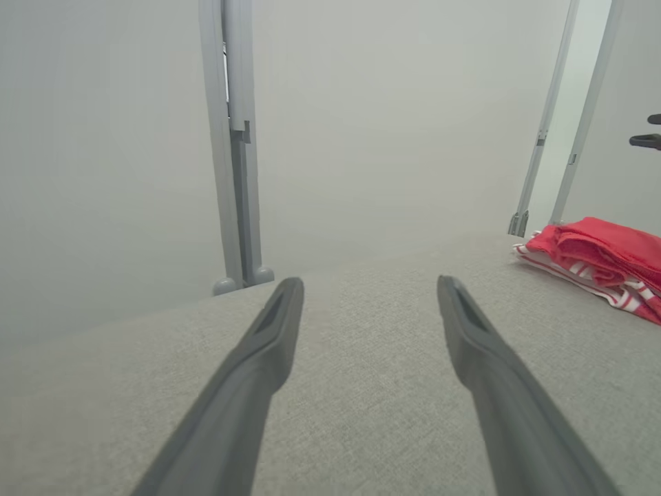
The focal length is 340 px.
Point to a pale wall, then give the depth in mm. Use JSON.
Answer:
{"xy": [381, 104], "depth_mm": 687}

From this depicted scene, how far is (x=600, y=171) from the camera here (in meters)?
0.894

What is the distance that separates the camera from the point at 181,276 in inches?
22.57

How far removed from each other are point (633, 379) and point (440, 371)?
157 mm

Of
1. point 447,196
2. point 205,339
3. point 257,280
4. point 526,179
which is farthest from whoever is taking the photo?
point 526,179

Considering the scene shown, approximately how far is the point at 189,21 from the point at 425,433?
561mm

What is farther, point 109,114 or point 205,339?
point 109,114

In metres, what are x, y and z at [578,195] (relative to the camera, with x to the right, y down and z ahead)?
(0.773, -0.168, 0.961)

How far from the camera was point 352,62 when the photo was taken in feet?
2.053

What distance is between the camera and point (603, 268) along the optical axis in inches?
12.36

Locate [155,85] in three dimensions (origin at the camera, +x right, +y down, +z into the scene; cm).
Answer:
(-23.0, -21.6, 47.9)

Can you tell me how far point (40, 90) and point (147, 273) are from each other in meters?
0.259

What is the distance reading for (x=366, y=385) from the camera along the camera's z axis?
0.206 m

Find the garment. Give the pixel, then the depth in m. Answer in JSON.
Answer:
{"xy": [612, 271], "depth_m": 0.310}

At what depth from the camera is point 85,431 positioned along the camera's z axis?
180 mm

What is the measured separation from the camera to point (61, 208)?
459 millimetres

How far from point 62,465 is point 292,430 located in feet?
0.351

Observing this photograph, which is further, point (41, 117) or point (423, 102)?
point (423, 102)

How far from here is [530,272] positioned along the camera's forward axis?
0.393 meters
